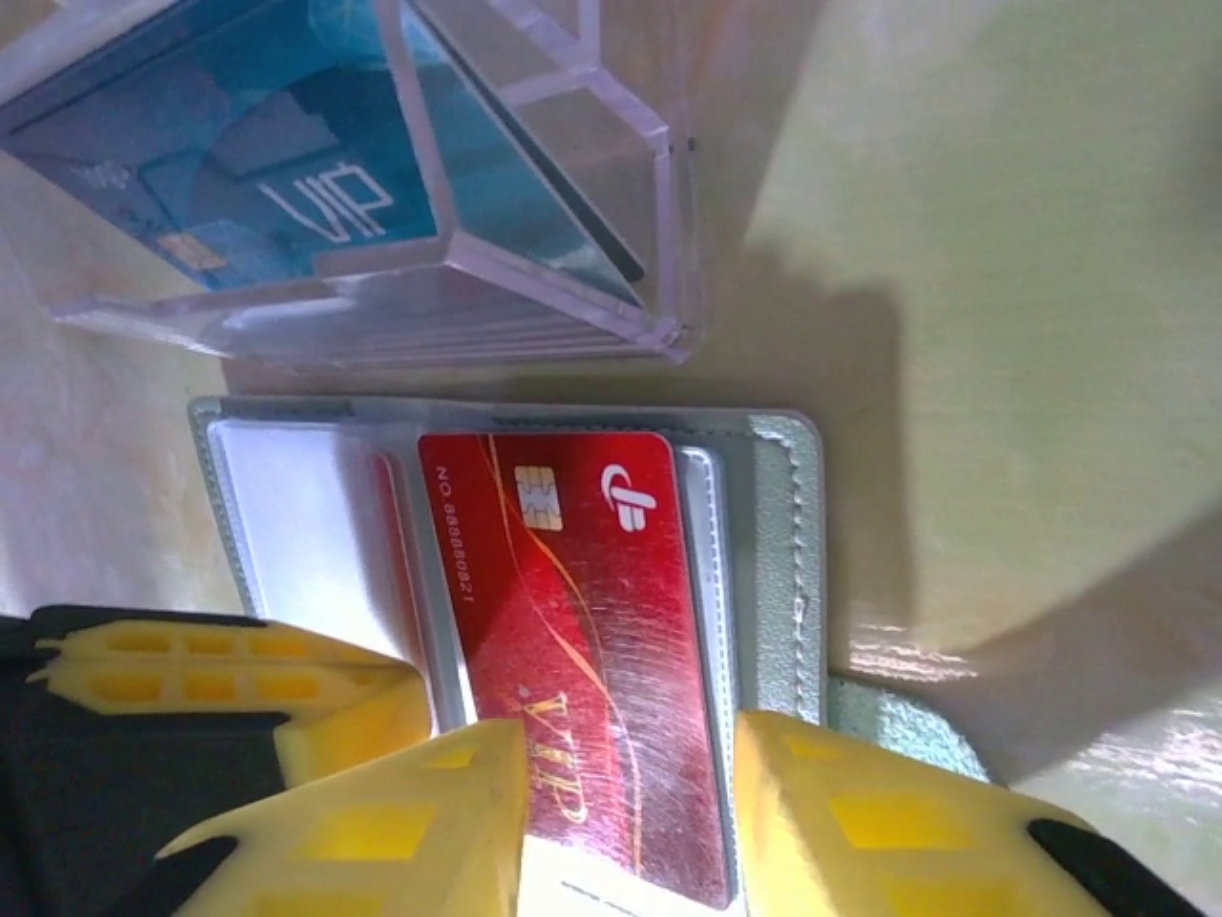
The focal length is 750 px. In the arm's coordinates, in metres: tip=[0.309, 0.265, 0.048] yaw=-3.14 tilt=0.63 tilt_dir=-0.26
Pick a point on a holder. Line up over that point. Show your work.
Holder: pixel (783, 554)
Spot straight below the gripper: (722, 662)
Error right in the picture ≈ 0.007 m
Error up in the picture ≈ 0.018 m
Picture right, in the arm's axes = (cos(yaw), sin(yaw)) = (cos(-3.14), sin(-3.14)) = (-1.000, -0.002)
Picture up, in the arm's axes = (-sin(yaw), cos(yaw)) = (0.002, -1.000)
Move = error right × picture right + error up × picture up = 0.007 × (-1.000, -0.002) + 0.018 × (0.002, -1.000) = (-0.007, -0.018) m
Target = tip + move = (0.309, 0.265) + (-0.007, -0.018) = (0.302, 0.247) m
Distance to move = √((-0.007)² + (-0.018)²) = 0.019 m
Lined up already (within 0.02 m)? 0.019 < 0.02, so yes
